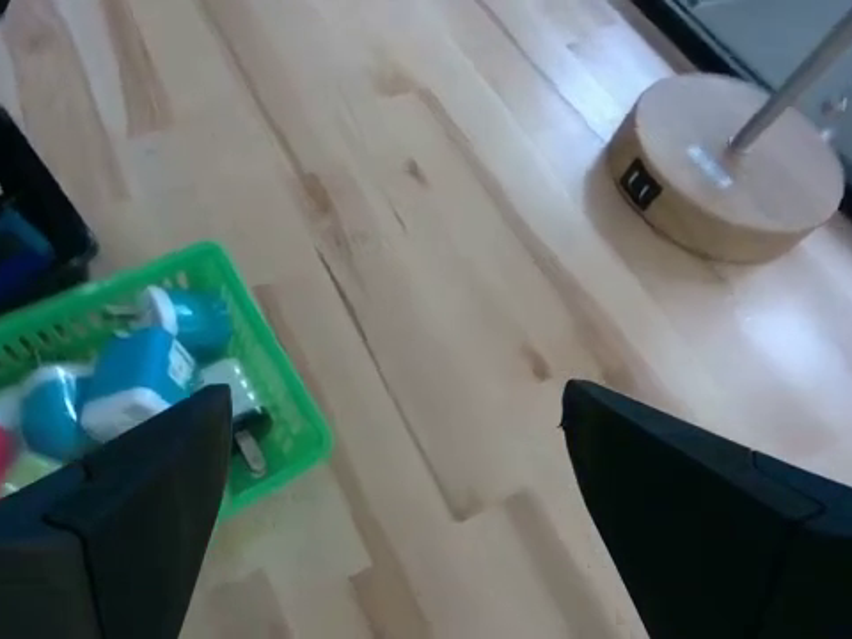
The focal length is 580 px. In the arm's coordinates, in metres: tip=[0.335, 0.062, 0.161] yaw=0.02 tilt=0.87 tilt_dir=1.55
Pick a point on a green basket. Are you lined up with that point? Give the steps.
Green basket: pixel (77, 418)
Where the gripper would land if it went straight down: (362, 546)
Offset right in the image ≈ -0.113 m
Offset up in the image ≈ 0.037 m
Image right, in the arm's axes = (cos(yaw), sin(yaw)) = (cos(0.02), sin(0.02)) = (1.000, 0.020)
Image up, in the arm's axes = (-sin(yaw), cos(yaw)) = (-0.020, 1.000)
Move = offset right * image right + offset up * image up = -0.113 * (1.000, 0.020) + 0.037 * (-0.020, 1.000) = (-0.114, 0.035) m
Goal = tip + move = (0.335, 0.062) + (-0.114, 0.035) = (0.221, 0.097) m
Length of the move = sqrt((-0.114)^2 + 0.035^2) = 0.119 m
Lined up (within 0.02 m)? 0.119 >= 0.02, so no
